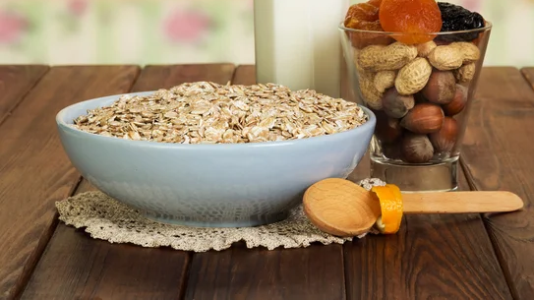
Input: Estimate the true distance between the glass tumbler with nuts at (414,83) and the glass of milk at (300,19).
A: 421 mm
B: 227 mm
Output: B
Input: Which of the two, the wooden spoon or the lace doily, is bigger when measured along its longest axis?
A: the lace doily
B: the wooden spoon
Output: A
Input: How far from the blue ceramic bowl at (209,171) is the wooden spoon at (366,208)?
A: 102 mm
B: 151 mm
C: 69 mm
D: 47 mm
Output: A
